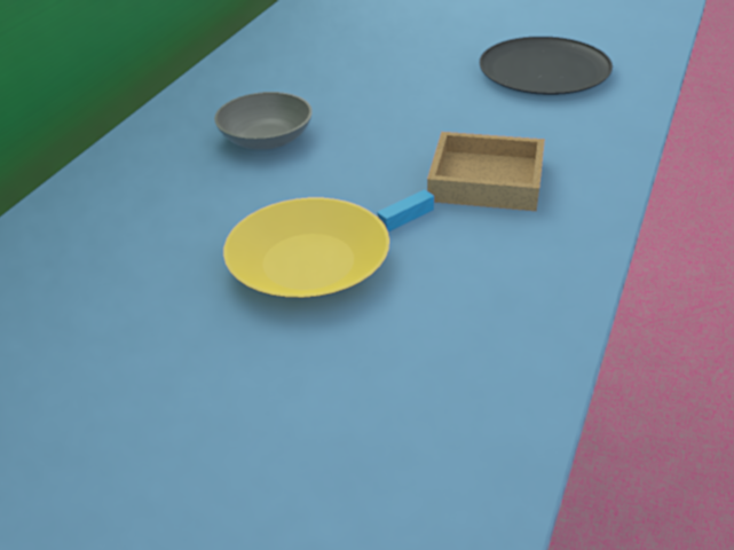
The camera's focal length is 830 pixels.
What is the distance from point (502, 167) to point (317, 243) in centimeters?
23.2
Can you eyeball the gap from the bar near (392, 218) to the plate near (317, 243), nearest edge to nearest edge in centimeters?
1.3
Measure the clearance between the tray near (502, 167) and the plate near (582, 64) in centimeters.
14.4
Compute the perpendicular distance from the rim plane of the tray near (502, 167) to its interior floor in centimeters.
2.1
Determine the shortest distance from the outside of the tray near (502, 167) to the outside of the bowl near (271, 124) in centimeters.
15.3
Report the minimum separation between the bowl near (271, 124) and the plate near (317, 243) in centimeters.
12.1
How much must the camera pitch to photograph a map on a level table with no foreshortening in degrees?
52
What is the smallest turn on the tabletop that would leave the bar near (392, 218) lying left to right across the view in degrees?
38
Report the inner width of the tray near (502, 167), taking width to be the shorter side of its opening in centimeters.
8.5
